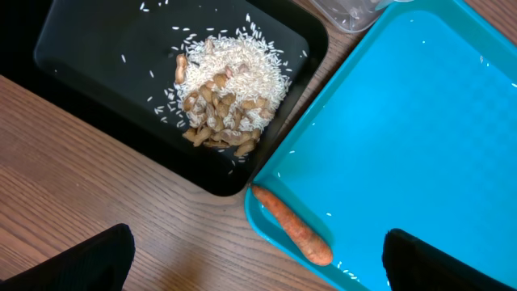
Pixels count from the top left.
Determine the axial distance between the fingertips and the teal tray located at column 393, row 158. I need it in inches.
Roughly 7.0 inches

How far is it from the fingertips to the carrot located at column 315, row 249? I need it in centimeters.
Roughly 20.8 centimeters

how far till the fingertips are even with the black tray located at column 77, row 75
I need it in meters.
Roughly 0.206 meters

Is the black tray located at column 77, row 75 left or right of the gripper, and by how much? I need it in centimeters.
Left 19.0 centimeters

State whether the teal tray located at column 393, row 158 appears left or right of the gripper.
Right

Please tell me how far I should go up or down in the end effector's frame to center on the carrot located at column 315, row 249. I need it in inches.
Down 5.9 inches

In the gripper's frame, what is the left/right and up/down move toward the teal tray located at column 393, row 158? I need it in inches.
Right 5.8 inches, then down 2.6 inches

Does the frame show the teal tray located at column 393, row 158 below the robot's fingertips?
No

